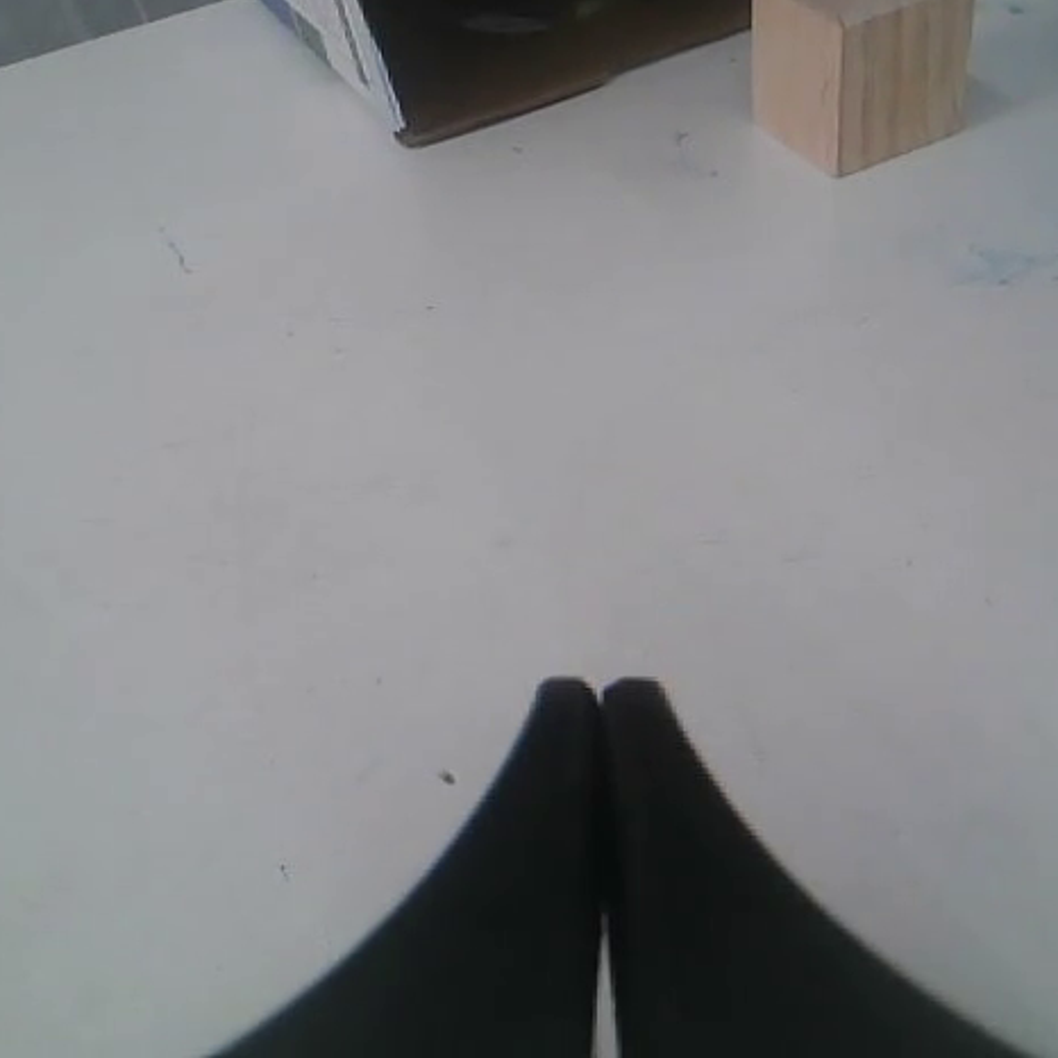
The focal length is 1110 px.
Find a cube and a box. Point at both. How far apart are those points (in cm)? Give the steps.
Cube: at (863, 62), depth: about 41.9 cm
Box: at (325, 21), depth: about 50.3 cm
Gap across the image: about 22.5 cm
Depth gap = 50.3 - 41.9 = 8.4 cm
Distance = sqrt(gap across the image^2 + depth gap^2) = sqrt(22.5^2 + 8.4^2) = 24.0 cm
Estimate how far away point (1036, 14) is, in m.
0.541
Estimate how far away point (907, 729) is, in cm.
25.9
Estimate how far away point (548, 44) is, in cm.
55.7
